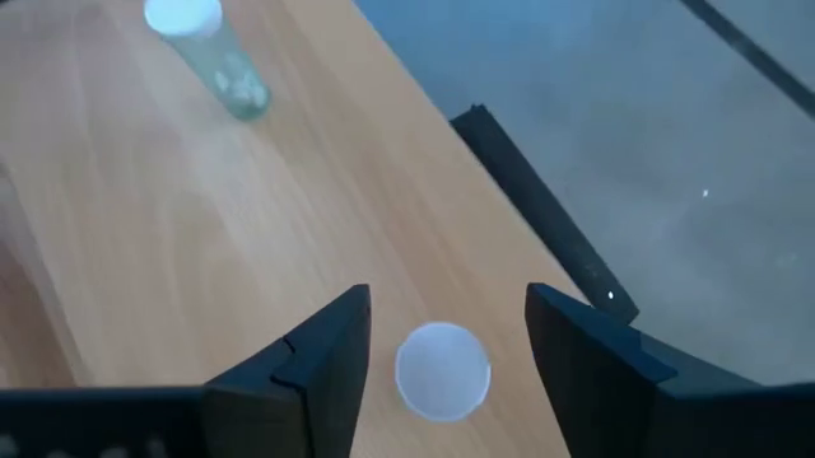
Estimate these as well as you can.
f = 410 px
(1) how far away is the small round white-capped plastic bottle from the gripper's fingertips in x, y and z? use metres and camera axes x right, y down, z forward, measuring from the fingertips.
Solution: (-0.004, 0.020, 0.003)
